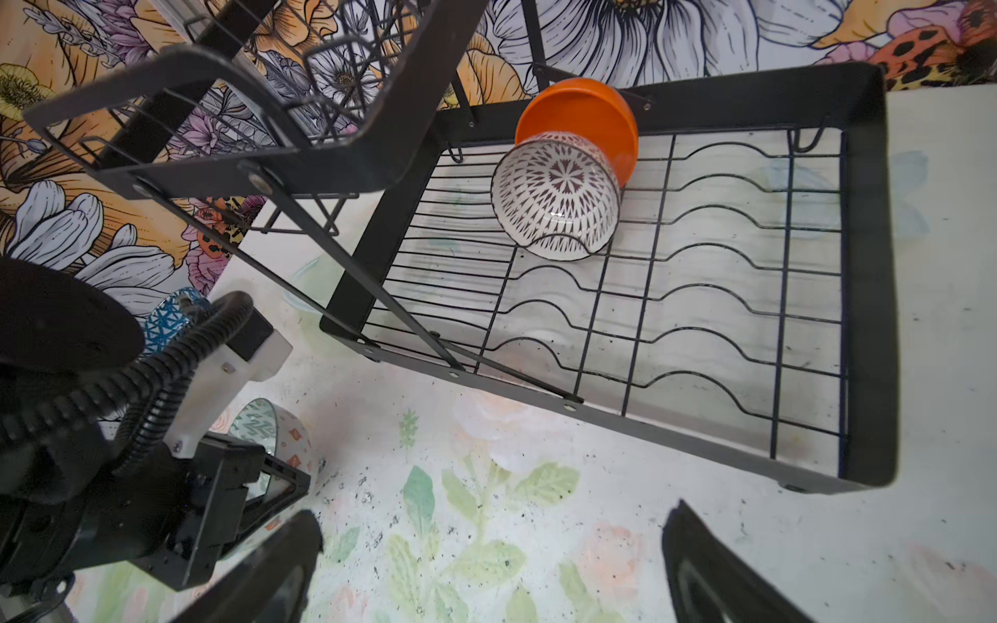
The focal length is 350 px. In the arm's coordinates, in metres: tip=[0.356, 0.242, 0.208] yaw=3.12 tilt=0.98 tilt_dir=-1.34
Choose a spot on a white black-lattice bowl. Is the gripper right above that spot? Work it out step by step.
White black-lattice bowl: at (555, 189)
Going straight down, the gripper lands at: (578, 520)
Gap right in the image ≈ 0.016 m, ignoring height (the point only appears left of the landing spot because of the viewpoint)
Gap up in the image ≈ 0.264 m
Image right, in the arm's axes = (cos(yaw), sin(yaw)) = (cos(3.12), sin(3.12)) = (-1.000, 0.022)
Image up, in the arm's axes = (-sin(yaw), cos(yaw)) = (-0.022, -1.000)
Move = gap right · image right + gap up · image up = 0.016 · (-1.000, 0.022) + 0.264 · (-0.022, -1.000) = (-0.022, -0.264) m
Target = tip + move = (0.356, 0.242) + (-0.022, -0.264) = (0.334, -0.022) m
Length of the move = √((-0.022)² + (-0.264)²) = 0.265 m
Lined up (within 0.02 m)? 0.265 ≥ 0.02, so no
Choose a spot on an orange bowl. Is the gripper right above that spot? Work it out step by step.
Orange bowl: at (579, 107)
Going straight down, the gripper lands at: (578, 520)
Gap right in the image ≈ 0.049 m
Gap up in the image ≈ 0.292 m
Image right, in the arm's axes = (cos(yaw), sin(yaw)) = (cos(3.12), sin(3.12)) = (-1.000, 0.022)
Image up, in the arm's axes = (-sin(yaw), cos(yaw)) = (-0.022, -1.000)
Move = gap right · image right + gap up · image up = 0.049 · (-1.000, 0.022) + 0.292 · (-0.022, -1.000) = (-0.055, -0.291) m
Target = tip + move = (0.356, 0.242) + (-0.055, -0.291) = (0.301, -0.049) m
Length of the move = √((-0.055)² + (-0.291)²) = 0.296 m
Lined up (within 0.02 m)? 0.296 ≥ 0.02, so no
